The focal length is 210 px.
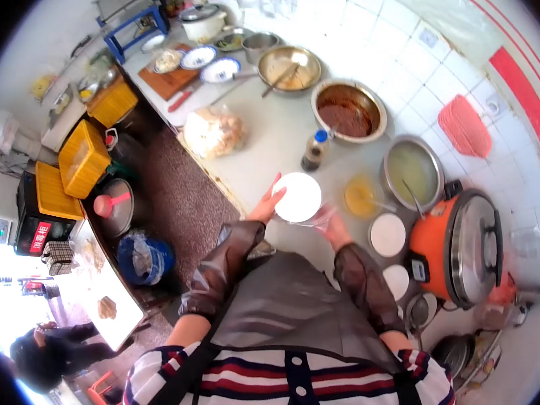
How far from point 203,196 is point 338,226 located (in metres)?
1.17

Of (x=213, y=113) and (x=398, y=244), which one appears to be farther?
(x=213, y=113)

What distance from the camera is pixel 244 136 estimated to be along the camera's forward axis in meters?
0.68

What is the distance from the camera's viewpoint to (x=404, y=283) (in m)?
0.56

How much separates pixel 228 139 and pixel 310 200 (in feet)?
1.09

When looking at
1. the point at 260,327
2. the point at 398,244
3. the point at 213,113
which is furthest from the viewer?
the point at 213,113

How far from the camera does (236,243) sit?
0.41m

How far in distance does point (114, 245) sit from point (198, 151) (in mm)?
982

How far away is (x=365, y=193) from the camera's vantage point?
64.5 cm

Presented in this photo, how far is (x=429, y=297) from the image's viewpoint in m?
0.55

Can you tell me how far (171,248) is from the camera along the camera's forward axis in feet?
4.49

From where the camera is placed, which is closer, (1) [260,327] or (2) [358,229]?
(1) [260,327]

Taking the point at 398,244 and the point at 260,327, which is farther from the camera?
the point at 398,244

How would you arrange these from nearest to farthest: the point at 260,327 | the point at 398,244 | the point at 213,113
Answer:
1. the point at 260,327
2. the point at 398,244
3. the point at 213,113

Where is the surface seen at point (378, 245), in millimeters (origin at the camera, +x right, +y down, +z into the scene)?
(334, 132, 571)

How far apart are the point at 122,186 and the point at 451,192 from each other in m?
1.69

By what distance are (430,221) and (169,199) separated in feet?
5.16

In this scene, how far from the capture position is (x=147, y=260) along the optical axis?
3.715 ft

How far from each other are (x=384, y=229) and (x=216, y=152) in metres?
0.59

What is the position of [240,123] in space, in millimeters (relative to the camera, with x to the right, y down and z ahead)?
(-97, -258, 637)

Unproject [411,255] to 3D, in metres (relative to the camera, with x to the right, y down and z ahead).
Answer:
(0.461, 0.171, 0.547)

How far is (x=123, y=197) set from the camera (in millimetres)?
1097

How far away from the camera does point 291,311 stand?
269mm
